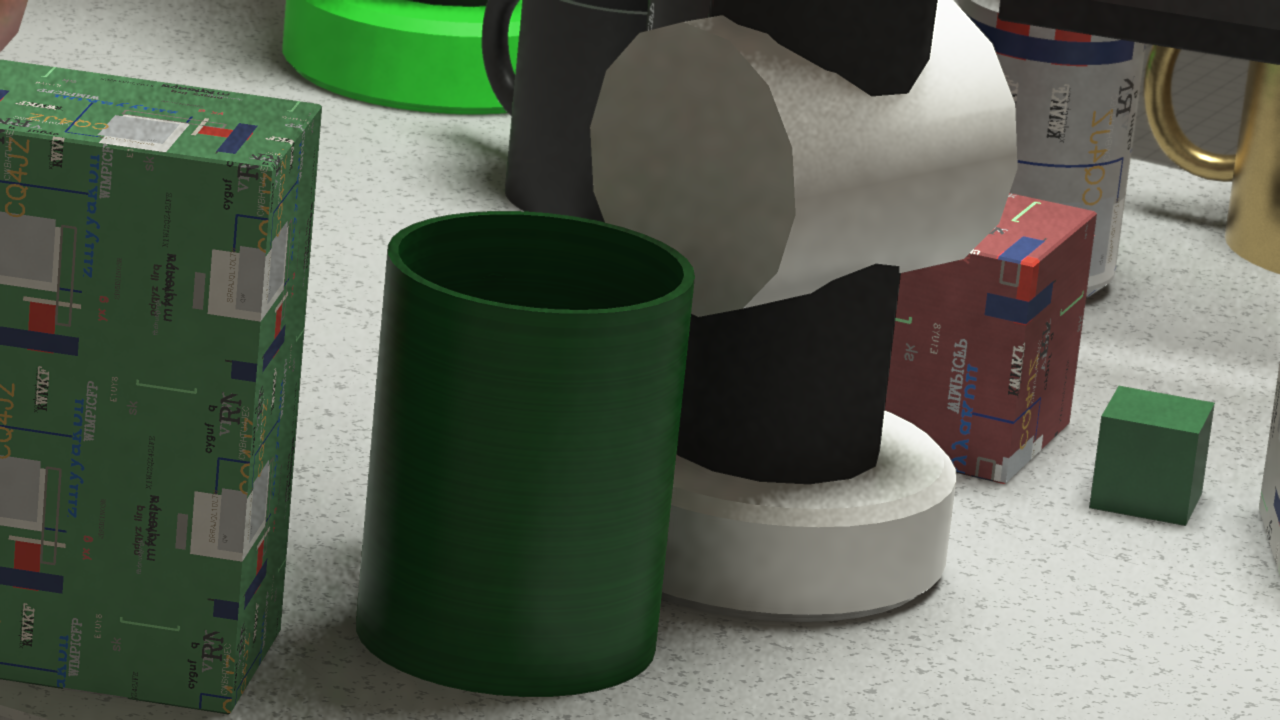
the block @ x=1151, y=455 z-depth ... 165 cm
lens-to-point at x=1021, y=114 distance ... 181 cm
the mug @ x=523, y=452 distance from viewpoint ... 146 cm
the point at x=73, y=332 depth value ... 142 cm
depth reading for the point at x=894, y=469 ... 158 cm
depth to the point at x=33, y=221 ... 141 cm
